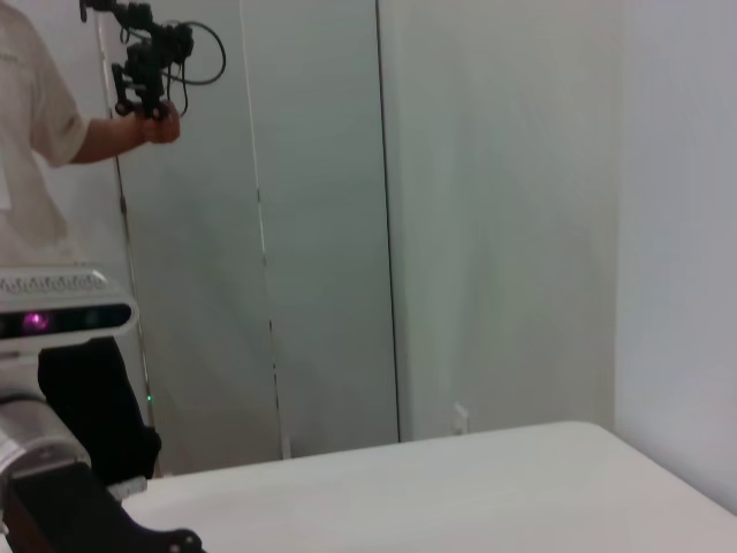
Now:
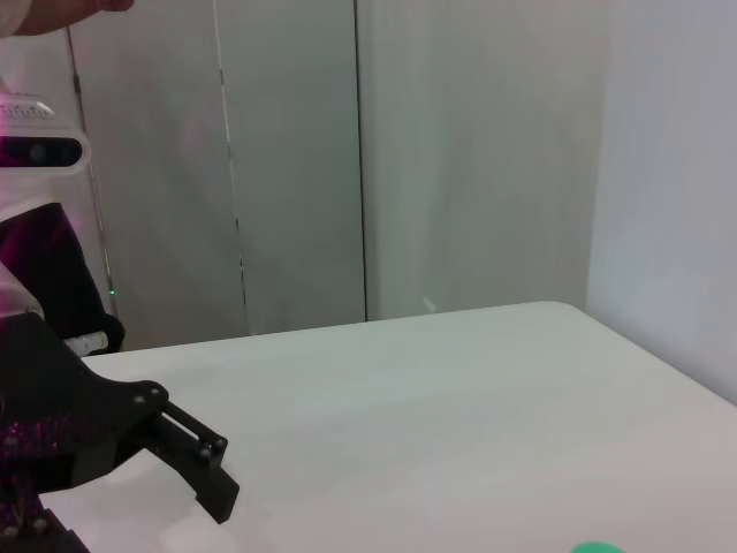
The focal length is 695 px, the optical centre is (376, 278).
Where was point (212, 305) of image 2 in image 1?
[245, 410]
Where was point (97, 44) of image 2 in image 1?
[143, 166]
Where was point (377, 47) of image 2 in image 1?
[404, 163]
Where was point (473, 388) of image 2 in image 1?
[500, 519]
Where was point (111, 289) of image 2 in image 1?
[148, 395]
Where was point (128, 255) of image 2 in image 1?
[165, 361]
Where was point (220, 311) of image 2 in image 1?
[253, 416]
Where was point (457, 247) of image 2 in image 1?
[486, 355]
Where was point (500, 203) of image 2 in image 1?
[525, 315]
